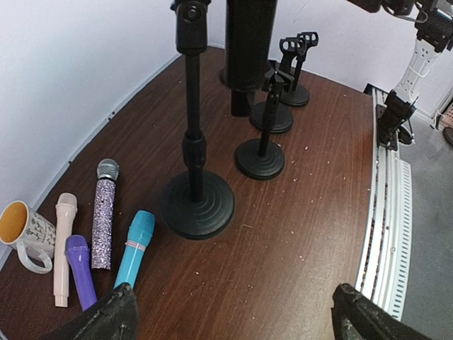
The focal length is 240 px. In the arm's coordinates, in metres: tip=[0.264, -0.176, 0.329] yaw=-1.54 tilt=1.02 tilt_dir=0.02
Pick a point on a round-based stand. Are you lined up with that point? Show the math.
Round-based stand: at (195, 221)
Going straight down, the gripper lands at: (232, 314)
Gap right in the picture: about -0.053 m
Gap up in the picture: about 0.125 m
Picture right, in the arm's axes = (cos(yaw), sin(yaw)) = (cos(-1.54), sin(-1.54)) = (0.031, -1.000)
Picture up, in the arm's axes = (-sin(yaw), cos(yaw)) = (1.000, 0.031)
Move = gap right * picture right + gap up * picture up = -0.053 * (0.031, -1.000) + 0.125 * (1.000, 0.031) = (0.123, 0.057) m
Goal = tip + move = (0.264, -0.176) + (0.123, 0.057) = (0.387, -0.119) m
Distance to move = sqrt(0.123^2 + 0.057^2) = 0.136 m
Lined up (within 0.02 m)? 0.136 >= 0.02, so no
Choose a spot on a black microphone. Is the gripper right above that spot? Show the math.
Black microphone: at (250, 18)
Going straight down, the gripper lands at: (232, 314)
Gap right in the picture: about 0.011 m
Gap up in the picture: about 0.175 m
Picture right, in the arm's axes = (cos(yaw), sin(yaw)) = (cos(-1.54), sin(-1.54)) = (0.031, -1.000)
Picture up, in the arm's axes = (-sin(yaw), cos(yaw)) = (1.000, 0.031)
Move = gap right * picture right + gap up * picture up = 0.011 * (0.031, -1.000) + 0.175 * (1.000, 0.031) = (0.175, -0.006) m
Goal = tip + move = (0.264, -0.176) + (0.175, -0.006) = (0.439, -0.182) m
Distance to move = sqrt(0.175^2 + (-0.006)^2) = 0.175 m
Lined up (within 0.02 m)? 0.175 >= 0.02, so no
